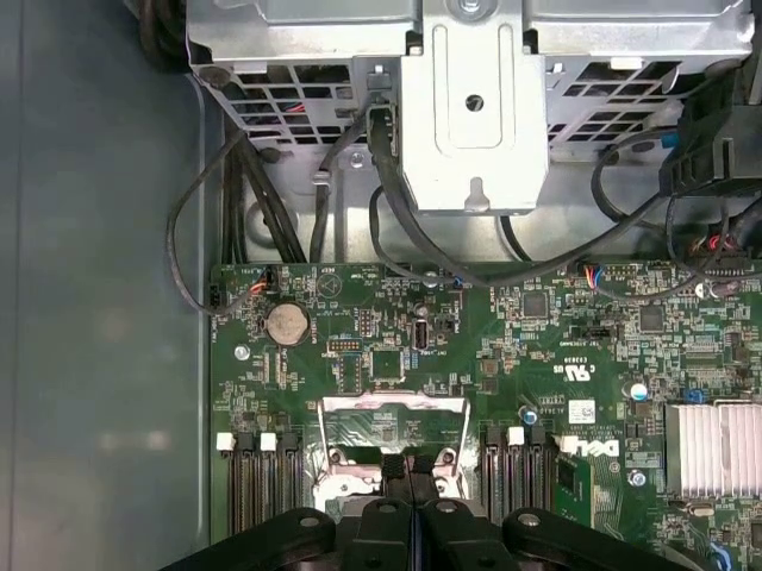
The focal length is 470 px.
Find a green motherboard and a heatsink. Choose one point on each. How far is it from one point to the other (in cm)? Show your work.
Green motherboard: pixel (551, 395), depth ≈ 23.2 cm
Heatsink: pixel (712, 440), depth ≈ 22.1 cm
Gap across the image ≈ 7.5 cm
Depth gap = 23.2 − 22.1 = 1.1 cm
Total distance = √(gap across the image² + depth gap²) = √(7.5² + 1.1²) = 7.6 cm
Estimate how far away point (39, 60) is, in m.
0.123
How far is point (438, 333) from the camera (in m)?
0.235
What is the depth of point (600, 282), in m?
0.234
